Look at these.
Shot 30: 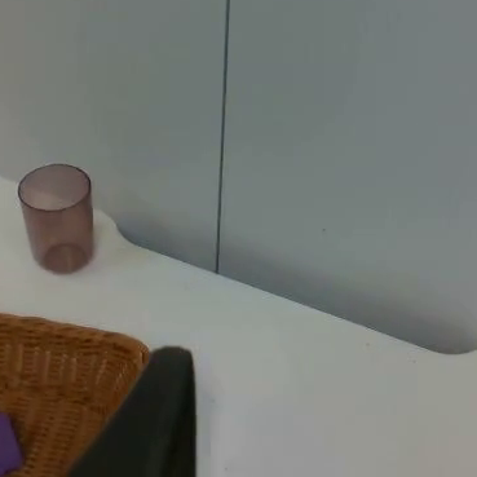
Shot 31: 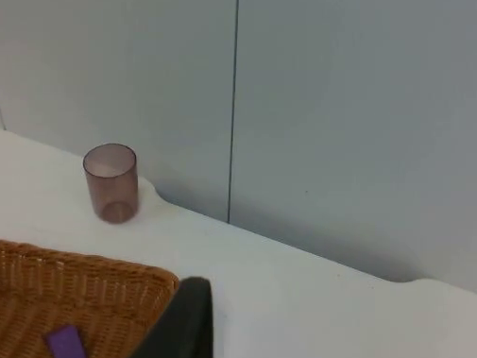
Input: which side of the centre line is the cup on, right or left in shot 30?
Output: Left
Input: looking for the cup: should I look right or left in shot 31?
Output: Left
